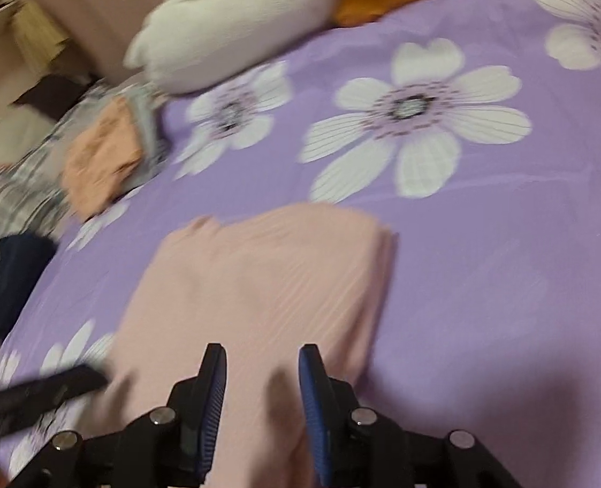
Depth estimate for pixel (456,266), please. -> 17.8cm.
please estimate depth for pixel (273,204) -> 30.8cm.
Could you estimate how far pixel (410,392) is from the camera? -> 14.5cm.
